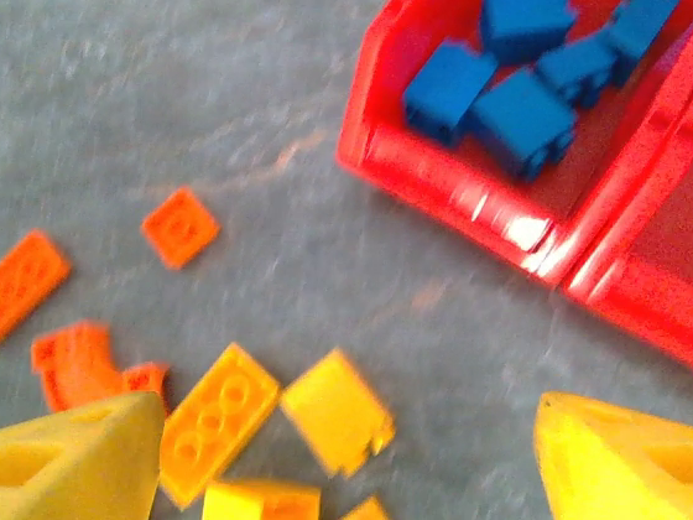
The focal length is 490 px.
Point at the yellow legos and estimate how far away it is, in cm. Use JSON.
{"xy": [337, 411], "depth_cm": 20.2}
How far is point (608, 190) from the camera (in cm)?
17.6
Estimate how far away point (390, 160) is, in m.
0.227
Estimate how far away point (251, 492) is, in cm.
19.5
